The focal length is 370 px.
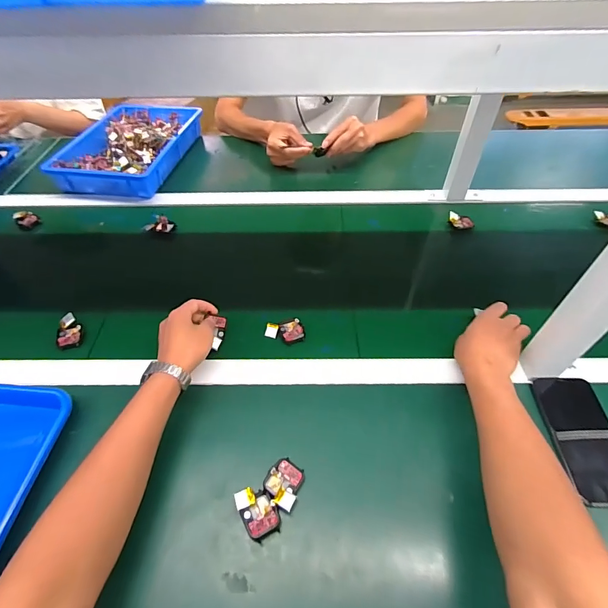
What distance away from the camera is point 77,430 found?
19.02 inches

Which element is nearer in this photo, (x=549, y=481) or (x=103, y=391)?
(x=549, y=481)

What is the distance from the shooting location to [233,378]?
20.53 inches

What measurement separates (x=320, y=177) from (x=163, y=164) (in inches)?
14.10

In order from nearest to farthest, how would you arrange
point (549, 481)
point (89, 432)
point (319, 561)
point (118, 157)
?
point (549, 481) → point (319, 561) → point (89, 432) → point (118, 157)

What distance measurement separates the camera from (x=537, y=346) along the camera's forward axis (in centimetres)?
48.9

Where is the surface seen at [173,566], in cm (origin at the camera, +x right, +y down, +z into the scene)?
(-13.4, 26.9, 37.4)

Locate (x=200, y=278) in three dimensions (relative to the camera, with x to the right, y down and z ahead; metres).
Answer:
(-0.223, -0.055, 0.795)

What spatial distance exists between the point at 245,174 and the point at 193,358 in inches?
23.65

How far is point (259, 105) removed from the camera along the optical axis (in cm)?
103.3

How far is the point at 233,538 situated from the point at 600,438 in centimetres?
45.5

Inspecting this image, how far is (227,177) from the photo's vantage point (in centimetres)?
91.2

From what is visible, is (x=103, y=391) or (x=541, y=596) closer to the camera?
(x=541, y=596)

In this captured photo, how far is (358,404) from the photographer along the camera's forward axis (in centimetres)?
50.6

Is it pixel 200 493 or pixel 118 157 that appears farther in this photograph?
pixel 118 157

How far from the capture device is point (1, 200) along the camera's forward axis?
2.614 ft

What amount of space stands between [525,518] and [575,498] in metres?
0.051

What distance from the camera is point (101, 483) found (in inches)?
13.86

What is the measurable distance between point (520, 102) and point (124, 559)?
273.8 centimetres

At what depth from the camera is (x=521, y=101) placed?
2.200 meters

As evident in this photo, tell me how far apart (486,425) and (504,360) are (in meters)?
0.100

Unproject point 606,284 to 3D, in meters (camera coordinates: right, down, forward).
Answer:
(0.317, -0.020, 0.394)

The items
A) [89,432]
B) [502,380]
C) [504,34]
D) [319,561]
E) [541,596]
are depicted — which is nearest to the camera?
[504,34]
